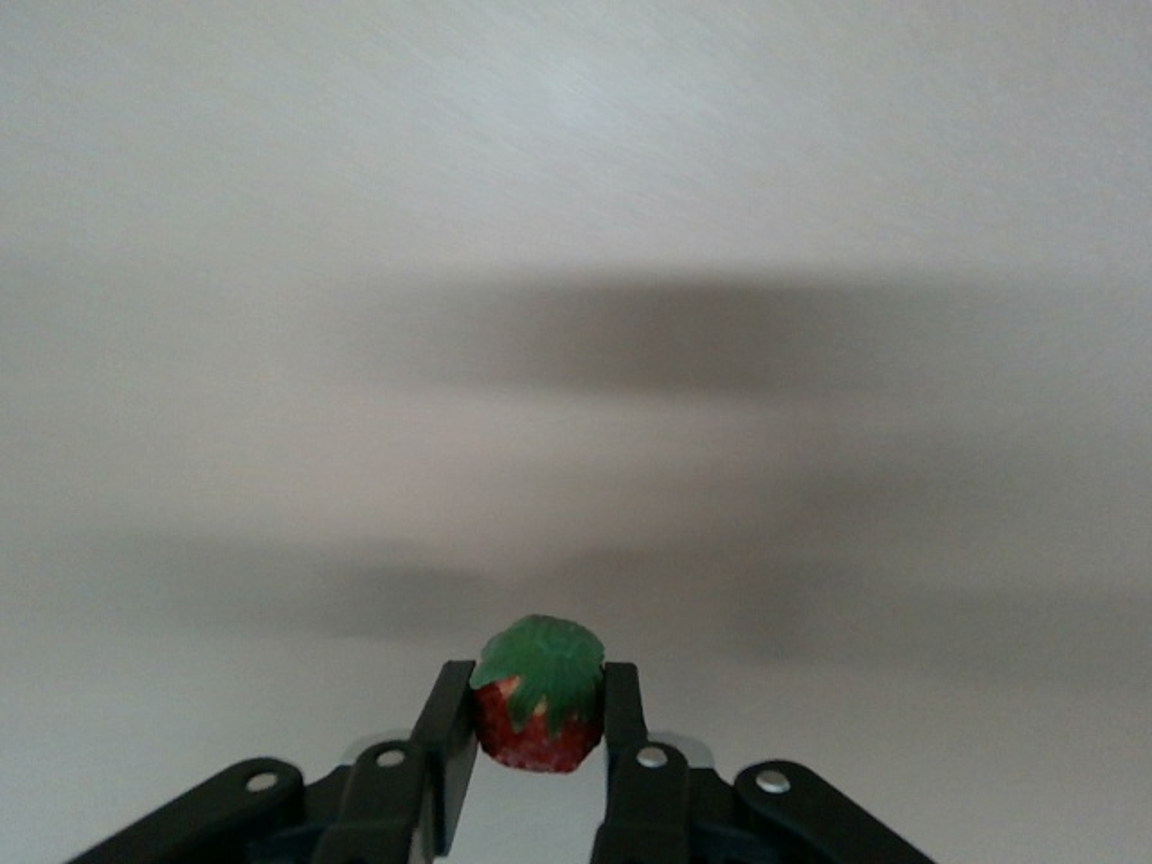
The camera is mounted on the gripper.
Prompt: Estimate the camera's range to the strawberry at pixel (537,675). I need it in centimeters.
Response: 14.4 cm

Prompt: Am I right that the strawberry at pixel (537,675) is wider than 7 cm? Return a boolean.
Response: False

